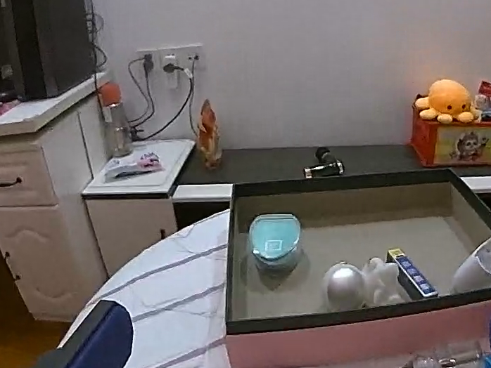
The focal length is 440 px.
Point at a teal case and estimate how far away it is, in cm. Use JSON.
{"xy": [273, 245], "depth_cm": 44.3}
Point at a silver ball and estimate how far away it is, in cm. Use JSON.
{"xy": [347, 284], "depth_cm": 37.5}
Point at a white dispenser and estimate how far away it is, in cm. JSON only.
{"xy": [483, 265], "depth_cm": 40.0}
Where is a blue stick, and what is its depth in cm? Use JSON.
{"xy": [414, 273], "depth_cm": 41.1}
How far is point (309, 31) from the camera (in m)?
1.427
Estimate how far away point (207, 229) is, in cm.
53.3
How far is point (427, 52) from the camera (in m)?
1.470
